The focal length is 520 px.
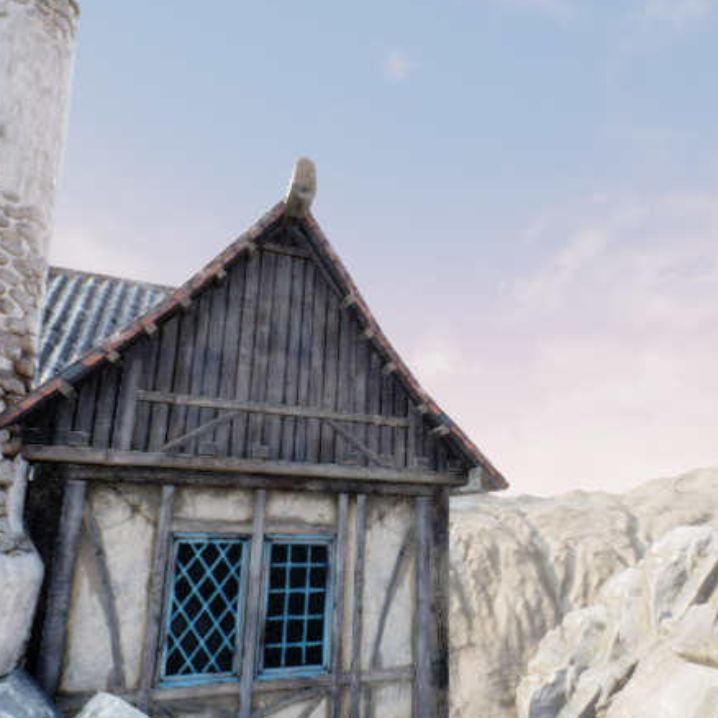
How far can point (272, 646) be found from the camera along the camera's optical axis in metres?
4.87

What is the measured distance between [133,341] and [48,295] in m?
3.14

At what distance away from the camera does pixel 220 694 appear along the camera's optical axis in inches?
181

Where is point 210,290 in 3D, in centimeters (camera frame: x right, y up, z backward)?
(-150, 66, -562)

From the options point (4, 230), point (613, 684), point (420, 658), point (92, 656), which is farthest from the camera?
point (613, 684)

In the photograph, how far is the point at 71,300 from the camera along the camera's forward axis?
7.45 metres

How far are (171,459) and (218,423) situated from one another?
1.80 ft

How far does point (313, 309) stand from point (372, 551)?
2.72 metres

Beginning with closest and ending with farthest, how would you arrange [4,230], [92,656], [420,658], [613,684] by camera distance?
[92,656]
[4,230]
[420,658]
[613,684]

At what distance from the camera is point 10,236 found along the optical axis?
4892 millimetres

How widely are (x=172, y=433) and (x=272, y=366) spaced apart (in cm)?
118

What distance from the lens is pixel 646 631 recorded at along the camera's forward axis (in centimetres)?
2572

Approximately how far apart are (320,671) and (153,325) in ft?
12.1

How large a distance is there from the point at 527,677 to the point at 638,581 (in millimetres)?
9131

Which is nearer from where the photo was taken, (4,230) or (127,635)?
(127,635)

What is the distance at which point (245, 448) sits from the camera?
5220 mm

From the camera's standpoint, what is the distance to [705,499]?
167ft

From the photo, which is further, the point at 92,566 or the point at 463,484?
the point at 463,484

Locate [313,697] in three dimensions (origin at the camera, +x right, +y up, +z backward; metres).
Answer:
(-0.44, -3.31, -4.83)

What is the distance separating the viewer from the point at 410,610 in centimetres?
536

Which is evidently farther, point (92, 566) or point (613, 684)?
point (613, 684)

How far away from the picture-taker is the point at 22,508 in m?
4.60

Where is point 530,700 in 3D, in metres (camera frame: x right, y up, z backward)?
(8.85, -17.72, -24.79)
